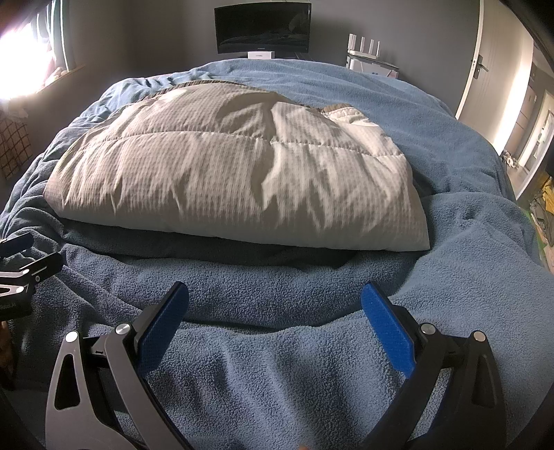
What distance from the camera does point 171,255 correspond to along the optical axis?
187 mm

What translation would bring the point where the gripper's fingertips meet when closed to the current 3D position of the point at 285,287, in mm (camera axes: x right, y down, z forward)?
(6, 12, 32)

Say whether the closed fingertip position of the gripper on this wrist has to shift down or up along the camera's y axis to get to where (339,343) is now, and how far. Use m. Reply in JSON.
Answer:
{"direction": "down", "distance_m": 0.034}

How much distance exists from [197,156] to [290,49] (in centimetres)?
155.2

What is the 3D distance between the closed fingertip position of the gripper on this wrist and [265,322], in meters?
0.046

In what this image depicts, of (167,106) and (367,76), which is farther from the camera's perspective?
(367,76)

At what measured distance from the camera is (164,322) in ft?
0.254

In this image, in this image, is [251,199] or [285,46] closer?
[251,199]

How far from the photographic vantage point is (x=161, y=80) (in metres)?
0.587

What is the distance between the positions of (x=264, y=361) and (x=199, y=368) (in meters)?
0.042

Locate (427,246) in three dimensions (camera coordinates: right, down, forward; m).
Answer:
(0.151, 0.021, 0.171)

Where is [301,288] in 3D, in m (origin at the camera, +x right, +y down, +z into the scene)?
(0.020, 0.049, 0.161)

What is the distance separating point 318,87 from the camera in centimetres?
47.8

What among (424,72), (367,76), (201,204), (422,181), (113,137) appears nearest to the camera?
(201,204)

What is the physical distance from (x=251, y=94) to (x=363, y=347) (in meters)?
0.276

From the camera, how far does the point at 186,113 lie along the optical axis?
7.32 inches

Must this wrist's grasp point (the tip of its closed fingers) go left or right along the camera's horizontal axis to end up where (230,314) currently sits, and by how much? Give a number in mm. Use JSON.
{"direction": "left", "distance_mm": 37}

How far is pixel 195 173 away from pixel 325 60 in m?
1.680

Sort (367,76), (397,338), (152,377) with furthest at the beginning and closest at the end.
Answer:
(367,76), (152,377), (397,338)

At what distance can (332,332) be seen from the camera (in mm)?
120

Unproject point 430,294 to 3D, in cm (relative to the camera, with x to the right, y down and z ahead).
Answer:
(11.9, 5.3, 12.6)

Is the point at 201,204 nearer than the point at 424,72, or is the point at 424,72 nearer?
the point at 201,204

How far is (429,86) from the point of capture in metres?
1.121

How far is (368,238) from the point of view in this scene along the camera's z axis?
0.161m

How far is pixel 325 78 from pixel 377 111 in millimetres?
205

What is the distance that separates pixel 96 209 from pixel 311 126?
0.778ft

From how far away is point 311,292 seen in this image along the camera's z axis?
15.9 centimetres
